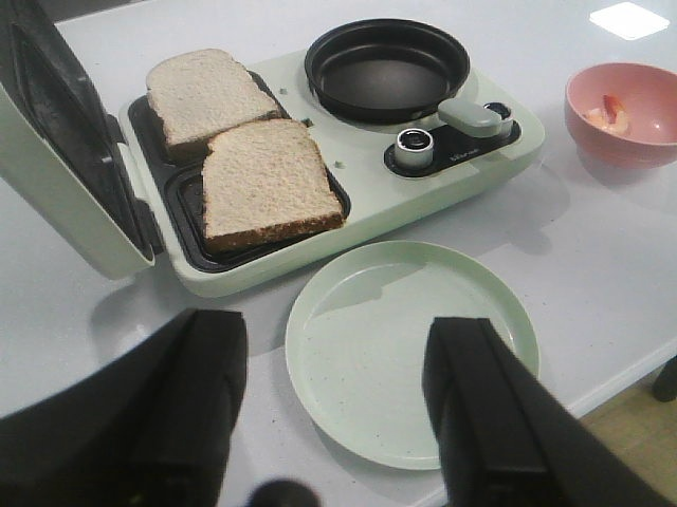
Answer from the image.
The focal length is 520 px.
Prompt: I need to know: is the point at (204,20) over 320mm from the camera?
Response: yes

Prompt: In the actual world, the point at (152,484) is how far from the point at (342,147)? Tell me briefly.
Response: Looks like 410mm.

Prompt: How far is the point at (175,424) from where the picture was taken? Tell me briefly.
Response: Roughly 81mm from the viewpoint.

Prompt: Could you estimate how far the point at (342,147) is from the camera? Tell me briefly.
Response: Looks like 469mm.

